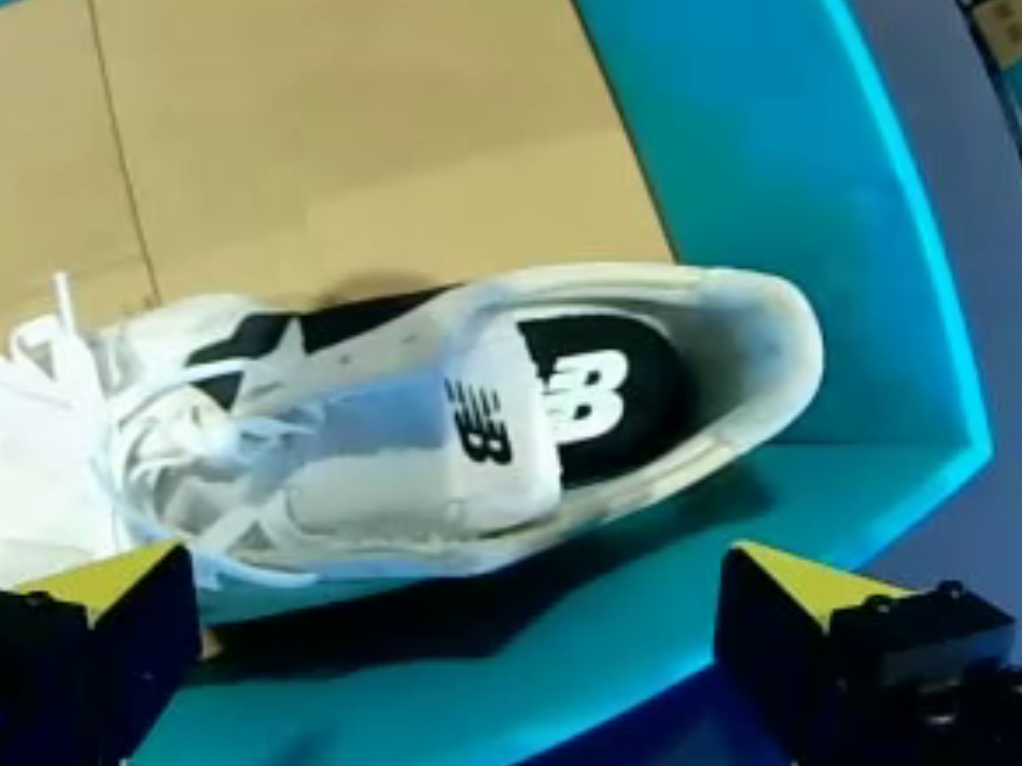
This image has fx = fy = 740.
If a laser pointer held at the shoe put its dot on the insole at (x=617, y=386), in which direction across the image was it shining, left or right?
right
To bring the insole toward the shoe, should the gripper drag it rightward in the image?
no
